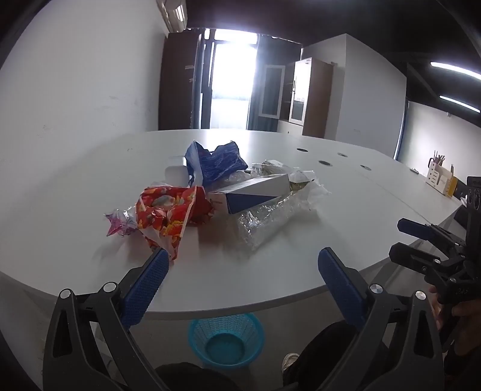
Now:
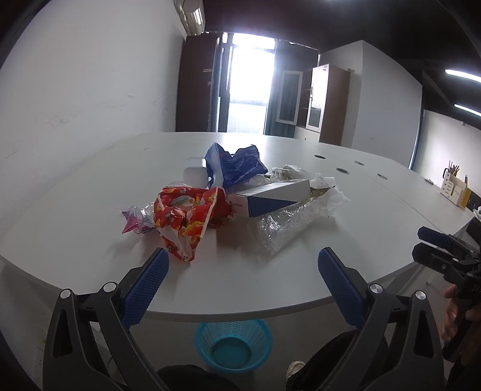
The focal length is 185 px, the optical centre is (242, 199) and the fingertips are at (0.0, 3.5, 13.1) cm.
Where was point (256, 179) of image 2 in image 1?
[236, 175]
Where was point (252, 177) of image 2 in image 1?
[232, 174]
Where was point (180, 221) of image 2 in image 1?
[161, 221]
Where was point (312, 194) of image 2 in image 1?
[292, 188]
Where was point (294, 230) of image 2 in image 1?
[274, 225]
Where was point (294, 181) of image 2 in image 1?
[273, 176]
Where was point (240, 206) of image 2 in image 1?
[220, 203]
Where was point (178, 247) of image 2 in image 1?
[161, 246]
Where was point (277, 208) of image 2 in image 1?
[256, 203]
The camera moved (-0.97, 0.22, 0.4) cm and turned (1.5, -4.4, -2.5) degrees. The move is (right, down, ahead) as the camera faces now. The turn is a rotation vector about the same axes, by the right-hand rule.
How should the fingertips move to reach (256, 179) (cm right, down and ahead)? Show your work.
In image 1: (236, 175)
Lens distortion: small
Without the rotation = (236, 175) rotated by (-1.5, 4.4, 2.5) degrees = (251, 180)
Shift in x = 251 − 256 = -5 px, too small to triangulate
Depth ≈ 35.6 cm
Right of the camera = (x − centre x) × depth ÷ focal length = (256 − 242) × 35.6 ÷ 185 = 2.7 cm
Down from the camera = (y − centre y) × depth ÷ focal length = (179 − 199) × 35.6 ÷ 185 = -3.8 cm
Offset = (right, down, depth) − fingertips = (2.7, -3.8, 35.6) − (0.0, 3.5, 13.1) = (2.7, -7.3, 22.5) cm
Would closing now pinch that exact spot? no
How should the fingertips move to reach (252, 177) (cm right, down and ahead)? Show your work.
In image 1: (232, 174)
Lens distortion: small
Without the rotation = (232, 174) rotated by (-1.5, 4.4, 2.5) degrees = (247, 179)
Shift in x = 247 − 252 = -5 px, too small to triangulate
Depth ≈ 35.8 cm
Right of the camera = (x − centre x) × depth ÷ focal length = (252 − 242) × 35.8 ÷ 185 = 1.9 cm
Down from the camera = (y − centre y) × depth ÷ focal length = (177 − 199) × 35.8 ÷ 185 = -4.3 cm
Offset = (right, down, depth) − fingertips = (1.9, -4.3, 35.8) − (0.0, 3.5, 13.1) = (1.9, -7.8, 22.7) cm
Would closing now pinch that exact spot? no
